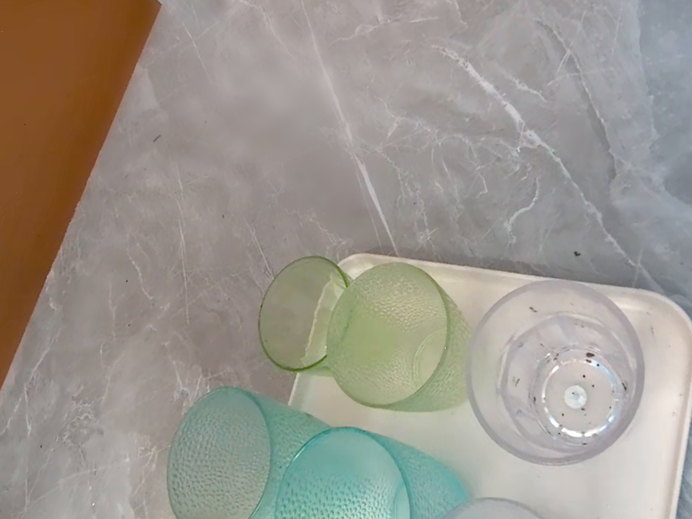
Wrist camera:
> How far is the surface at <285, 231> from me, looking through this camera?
About 0.505 m.
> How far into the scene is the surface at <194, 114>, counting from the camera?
Somewhere near 0.642 m.
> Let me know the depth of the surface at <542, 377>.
I'd say 0.327 m.
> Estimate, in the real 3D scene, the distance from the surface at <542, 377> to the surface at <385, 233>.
0.172 m or so.
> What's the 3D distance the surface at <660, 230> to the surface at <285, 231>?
Around 0.311 m, point to point.
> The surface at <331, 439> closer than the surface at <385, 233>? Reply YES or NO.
YES
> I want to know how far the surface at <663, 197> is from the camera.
Estimated at 0.334 m.
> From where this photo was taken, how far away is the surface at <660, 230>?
It's about 0.328 m away.
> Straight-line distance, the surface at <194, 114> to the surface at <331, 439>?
They're about 0.472 m apart.
